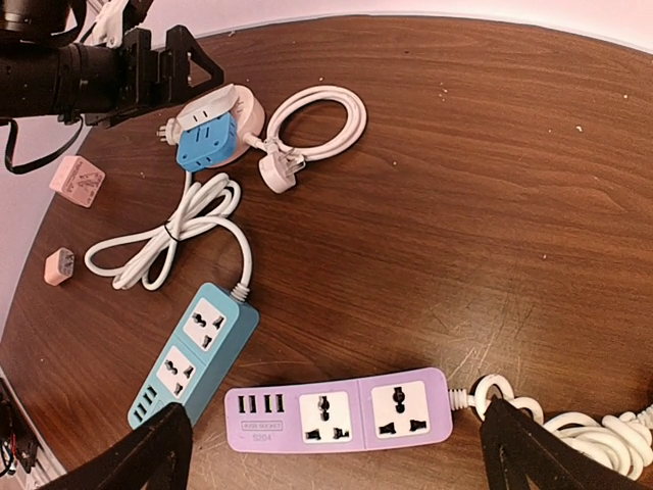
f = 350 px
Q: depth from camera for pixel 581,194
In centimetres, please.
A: 23.3
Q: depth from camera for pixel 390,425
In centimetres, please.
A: 19.3
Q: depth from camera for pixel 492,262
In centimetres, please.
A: 24.0
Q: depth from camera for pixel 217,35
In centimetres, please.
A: 50.6
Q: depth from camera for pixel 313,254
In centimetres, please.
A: 28.9
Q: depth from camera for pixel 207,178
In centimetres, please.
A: 36.5
